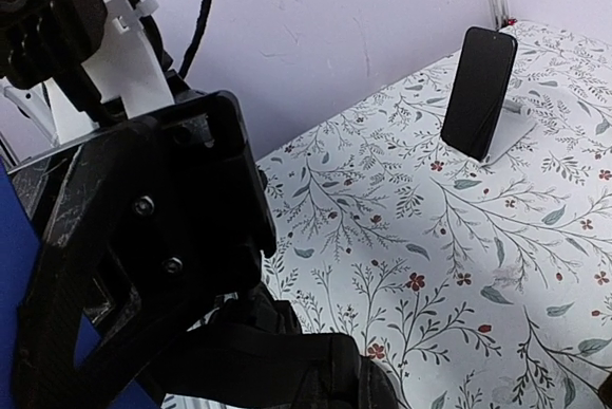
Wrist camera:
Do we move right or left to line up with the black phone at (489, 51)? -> right
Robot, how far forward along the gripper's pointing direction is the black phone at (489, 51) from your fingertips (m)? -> 0.320
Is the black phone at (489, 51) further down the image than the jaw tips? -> no
